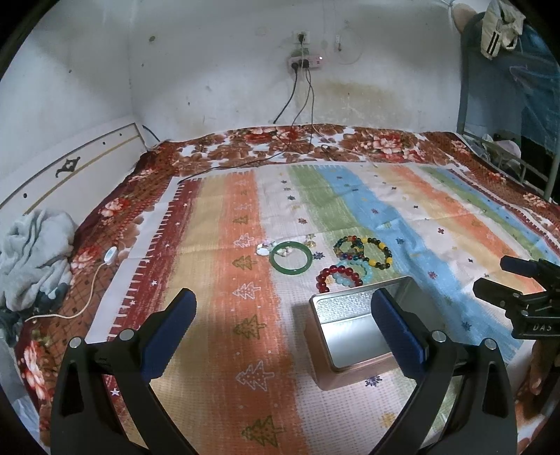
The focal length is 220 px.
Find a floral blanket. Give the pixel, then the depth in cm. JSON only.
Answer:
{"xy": [378, 144], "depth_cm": 95.4}

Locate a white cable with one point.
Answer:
(93, 280)

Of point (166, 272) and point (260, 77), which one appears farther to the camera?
point (260, 77)

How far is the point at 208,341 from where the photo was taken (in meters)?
0.239

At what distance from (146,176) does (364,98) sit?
117.2 cm

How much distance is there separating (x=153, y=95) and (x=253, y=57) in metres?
0.591

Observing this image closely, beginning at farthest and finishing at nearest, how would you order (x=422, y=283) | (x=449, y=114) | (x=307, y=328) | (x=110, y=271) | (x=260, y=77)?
(x=449, y=114), (x=260, y=77), (x=110, y=271), (x=422, y=283), (x=307, y=328)

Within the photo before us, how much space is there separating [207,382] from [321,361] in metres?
0.132

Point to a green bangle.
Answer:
[291,257]

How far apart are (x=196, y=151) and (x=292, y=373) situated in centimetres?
96.0

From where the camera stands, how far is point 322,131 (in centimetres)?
101.7

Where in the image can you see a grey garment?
(32, 252)

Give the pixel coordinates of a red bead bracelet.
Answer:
(338, 277)

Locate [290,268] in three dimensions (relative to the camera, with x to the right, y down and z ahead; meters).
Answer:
(0.012, 0.063, 0.358)

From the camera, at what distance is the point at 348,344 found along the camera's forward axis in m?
0.237

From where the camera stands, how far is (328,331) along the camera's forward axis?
253 millimetres

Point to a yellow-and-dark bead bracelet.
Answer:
(376, 253)

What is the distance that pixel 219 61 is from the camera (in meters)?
0.823

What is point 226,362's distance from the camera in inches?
8.48

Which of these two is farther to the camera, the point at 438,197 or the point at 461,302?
the point at 438,197

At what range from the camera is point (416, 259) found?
346mm

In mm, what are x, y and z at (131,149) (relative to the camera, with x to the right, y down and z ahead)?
(-782, -419, 842)

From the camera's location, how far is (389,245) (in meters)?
0.400
